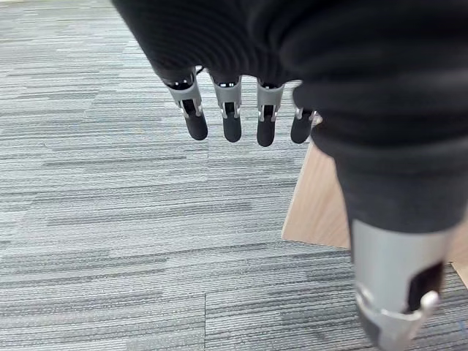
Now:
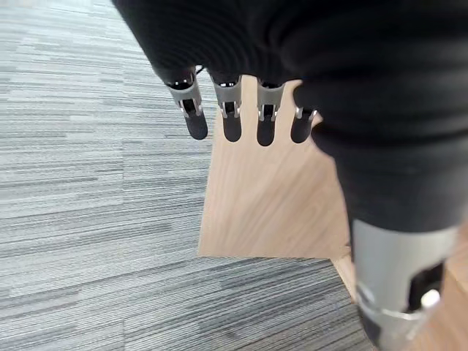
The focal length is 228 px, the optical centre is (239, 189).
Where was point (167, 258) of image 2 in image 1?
[247, 238]
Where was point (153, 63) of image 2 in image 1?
on the gripper
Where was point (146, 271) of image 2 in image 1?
[228, 248]
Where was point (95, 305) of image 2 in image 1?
[180, 275]
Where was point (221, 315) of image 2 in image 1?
[306, 309]
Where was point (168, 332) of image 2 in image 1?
[248, 316]
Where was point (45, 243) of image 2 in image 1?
[141, 211]
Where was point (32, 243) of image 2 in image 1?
[131, 211]
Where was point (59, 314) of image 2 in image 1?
[148, 278]
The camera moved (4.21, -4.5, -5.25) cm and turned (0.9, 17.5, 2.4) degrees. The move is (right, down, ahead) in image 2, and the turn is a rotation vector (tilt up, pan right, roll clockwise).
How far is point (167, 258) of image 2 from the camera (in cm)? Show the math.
In image 1: (247, 238)
Lens distortion: small
Corrected for the turn = (247, 238) rotated by (-0.9, -17.5, -2.4) degrees = (178, 245)
Parallax in y = 245 - 258 = -13 px
Pixels from centre = 245 - 189 = 56 px
Depth = (focal length × move down - pixels from centre × move ahead) / parallax = (228 × (-4.5) - 56 × (-5.25)) / (-13) = (-1026 - (-294)) / (-13) = -732 / (-13) = 56.3 cm
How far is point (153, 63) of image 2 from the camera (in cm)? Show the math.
In image 1: it moves with the camera, so can't triangulate
Depth by eye ≈ 8.7 cm
